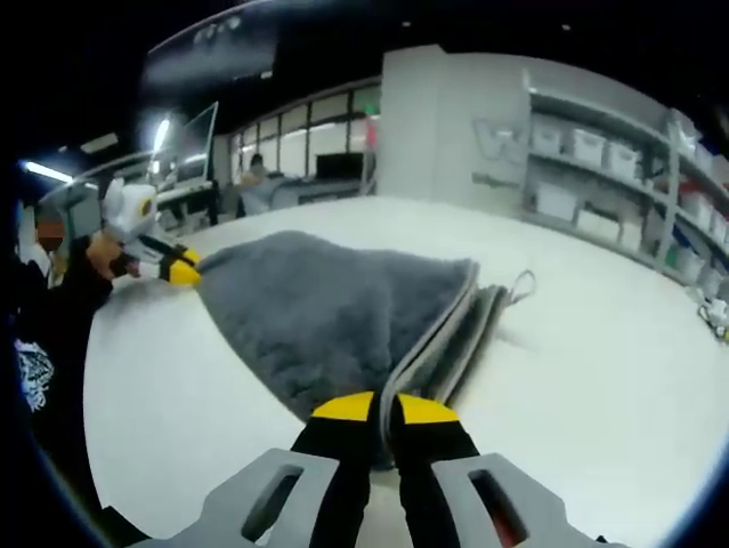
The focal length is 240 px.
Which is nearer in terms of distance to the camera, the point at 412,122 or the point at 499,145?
the point at 499,145

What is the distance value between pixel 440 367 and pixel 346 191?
2758 mm

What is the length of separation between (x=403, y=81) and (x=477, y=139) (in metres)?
1.139

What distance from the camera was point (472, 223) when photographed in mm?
668

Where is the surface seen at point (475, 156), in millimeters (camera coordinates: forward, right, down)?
(2218, 1177, -1292)

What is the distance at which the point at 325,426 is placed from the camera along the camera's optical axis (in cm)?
7.2

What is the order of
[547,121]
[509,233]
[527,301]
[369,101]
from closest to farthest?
[527,301]
[509,233]
[547,121]
[369,101]

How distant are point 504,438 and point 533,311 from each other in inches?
7.01

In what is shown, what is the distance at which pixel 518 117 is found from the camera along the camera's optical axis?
5.759ft

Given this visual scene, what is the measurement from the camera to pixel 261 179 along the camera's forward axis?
290.5cm

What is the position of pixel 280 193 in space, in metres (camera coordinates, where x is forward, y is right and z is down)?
(2.238, -0.852, -0.810)

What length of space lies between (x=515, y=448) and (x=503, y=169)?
2.708 meters

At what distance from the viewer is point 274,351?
15.5 centimetres

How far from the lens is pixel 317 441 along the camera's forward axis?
6.4 centimetres

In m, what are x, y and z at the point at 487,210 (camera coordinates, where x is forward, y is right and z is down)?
(2.335, 1.329, -0.706)

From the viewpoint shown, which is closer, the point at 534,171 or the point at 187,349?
the point at 187,349

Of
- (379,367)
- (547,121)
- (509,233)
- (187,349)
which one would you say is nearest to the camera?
(379,367)

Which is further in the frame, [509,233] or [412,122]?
[412,122]

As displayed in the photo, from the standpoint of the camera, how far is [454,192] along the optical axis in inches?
97.75

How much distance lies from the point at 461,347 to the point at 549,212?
7.503 feet

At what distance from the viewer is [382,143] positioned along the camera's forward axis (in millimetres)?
2625

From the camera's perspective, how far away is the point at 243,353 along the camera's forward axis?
0.161 metres

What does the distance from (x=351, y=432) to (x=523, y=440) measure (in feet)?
0.360
